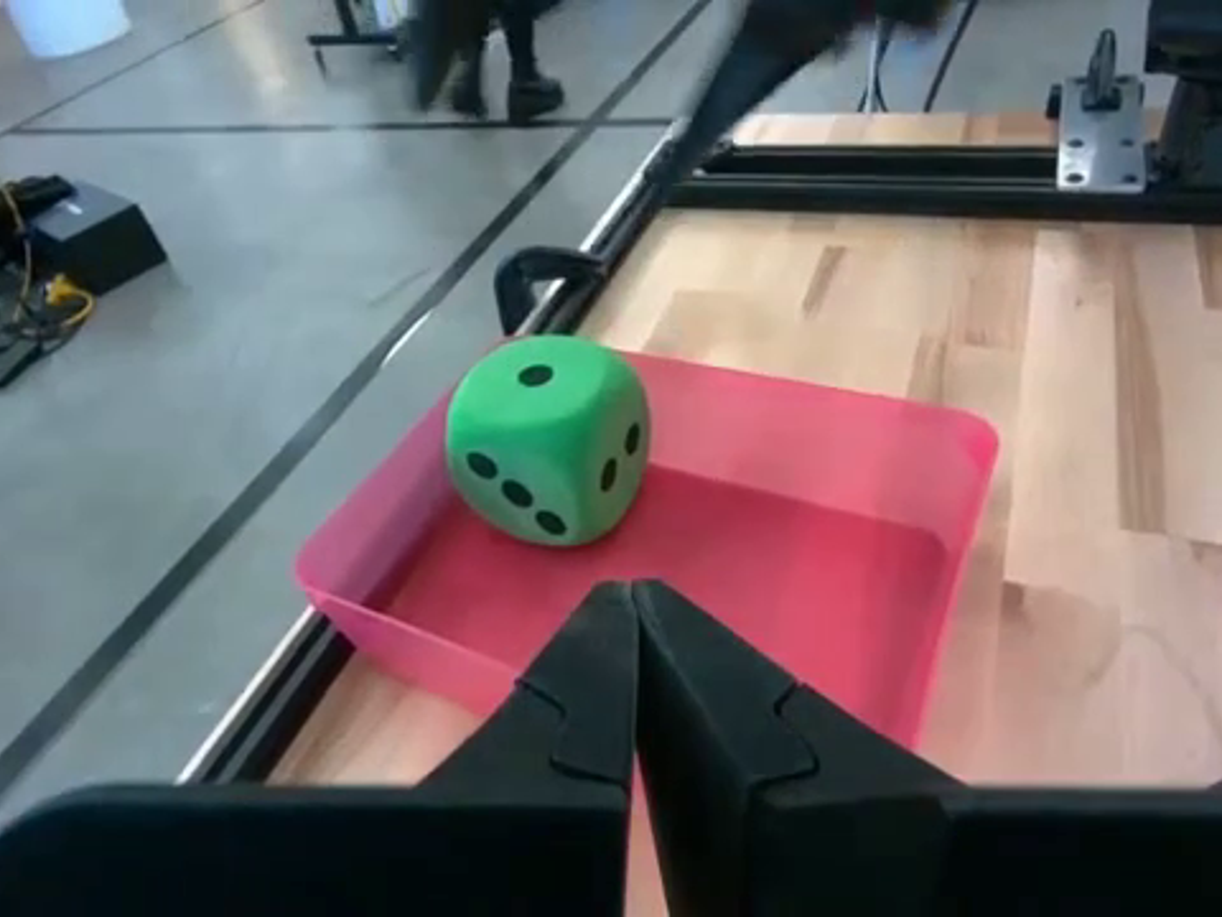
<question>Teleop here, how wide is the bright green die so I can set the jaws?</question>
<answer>3.9 inches.</answer>
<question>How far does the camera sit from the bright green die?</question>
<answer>14.6 inches.</answer>
